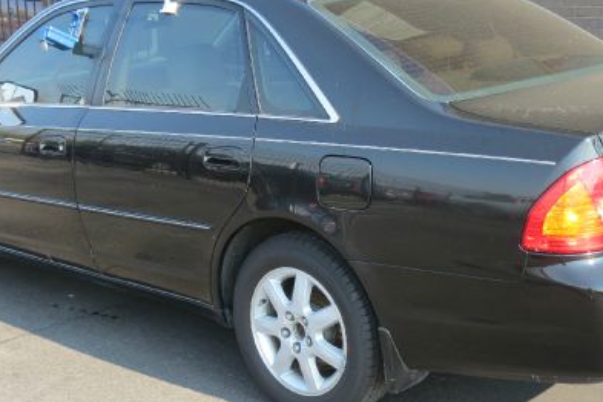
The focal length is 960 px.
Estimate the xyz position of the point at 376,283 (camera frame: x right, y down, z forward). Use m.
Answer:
(0.26, 0.28, 3.32)

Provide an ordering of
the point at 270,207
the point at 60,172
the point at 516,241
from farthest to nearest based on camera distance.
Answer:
the point at 60,172 → the point at 270,207 → the point at 516,241

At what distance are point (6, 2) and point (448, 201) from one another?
29.4 feet

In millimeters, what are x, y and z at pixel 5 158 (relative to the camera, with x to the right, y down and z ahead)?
(-1469, -210, 4804)

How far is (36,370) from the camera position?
434 cm

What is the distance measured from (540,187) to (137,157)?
186 centimetres

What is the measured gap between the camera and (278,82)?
3.70 m

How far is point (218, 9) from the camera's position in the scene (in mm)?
4022

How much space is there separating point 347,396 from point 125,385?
1103mm

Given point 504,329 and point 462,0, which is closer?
point 504,329

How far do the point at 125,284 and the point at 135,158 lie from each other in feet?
2.13

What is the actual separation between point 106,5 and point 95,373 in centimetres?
171

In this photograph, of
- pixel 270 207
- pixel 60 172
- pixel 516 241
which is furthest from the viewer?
pixel 60 172

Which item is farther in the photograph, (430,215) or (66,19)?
(66,19)

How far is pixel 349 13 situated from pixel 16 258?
235 cm

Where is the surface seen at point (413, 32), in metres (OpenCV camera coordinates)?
(0.44, -0.66, 3.71)

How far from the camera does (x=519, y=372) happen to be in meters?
3.14

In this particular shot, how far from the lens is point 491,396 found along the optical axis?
12.7 feet

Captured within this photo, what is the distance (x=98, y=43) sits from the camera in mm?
4498

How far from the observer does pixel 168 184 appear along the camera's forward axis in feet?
13.1

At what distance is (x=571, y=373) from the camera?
3.04 metres

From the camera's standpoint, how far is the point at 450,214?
3101 mm

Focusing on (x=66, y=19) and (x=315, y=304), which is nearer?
(x=315, y=304)
